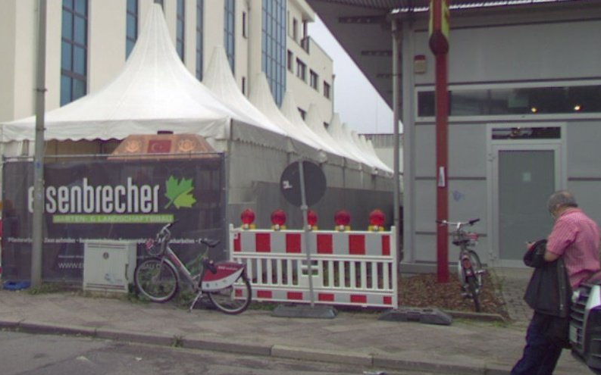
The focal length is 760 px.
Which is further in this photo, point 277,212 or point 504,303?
point 277,212

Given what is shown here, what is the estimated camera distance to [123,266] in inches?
404

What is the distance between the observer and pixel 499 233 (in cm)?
1449

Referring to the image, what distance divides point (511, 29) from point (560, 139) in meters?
2.09

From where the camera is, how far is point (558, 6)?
46.7 ft

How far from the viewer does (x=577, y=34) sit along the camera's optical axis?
47.5 feet

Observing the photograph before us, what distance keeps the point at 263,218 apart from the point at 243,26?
2523 centimetres

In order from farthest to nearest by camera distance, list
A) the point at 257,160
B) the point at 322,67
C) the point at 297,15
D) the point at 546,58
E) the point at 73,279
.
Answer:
1. the point at 322,67
2. the point at 297,15
3. the point at 257,160
4. the point at 546,58
5. the point at 73,279

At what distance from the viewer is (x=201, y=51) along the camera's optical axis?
32046 mm

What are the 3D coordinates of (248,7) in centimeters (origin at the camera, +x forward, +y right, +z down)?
(3912, -269, -907)

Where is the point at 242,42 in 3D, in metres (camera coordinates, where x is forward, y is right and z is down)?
(38.38, -2.90, -7.15)

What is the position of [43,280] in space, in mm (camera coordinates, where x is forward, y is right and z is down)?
(10595, -3711, 1339)

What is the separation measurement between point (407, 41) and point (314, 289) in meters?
5.30

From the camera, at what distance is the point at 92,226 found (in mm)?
10679

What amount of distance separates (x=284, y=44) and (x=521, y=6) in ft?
104

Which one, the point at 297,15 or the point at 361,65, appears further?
the point at 297,15

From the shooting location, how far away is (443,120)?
497 inches

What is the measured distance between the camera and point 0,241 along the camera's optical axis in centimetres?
1091

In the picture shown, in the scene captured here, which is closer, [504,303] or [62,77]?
[504,303]

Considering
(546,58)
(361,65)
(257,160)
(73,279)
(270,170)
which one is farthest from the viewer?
(361,65)

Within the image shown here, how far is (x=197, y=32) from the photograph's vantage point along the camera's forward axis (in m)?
31.4

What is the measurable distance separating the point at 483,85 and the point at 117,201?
7384mm

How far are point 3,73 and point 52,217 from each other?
812 centimetres
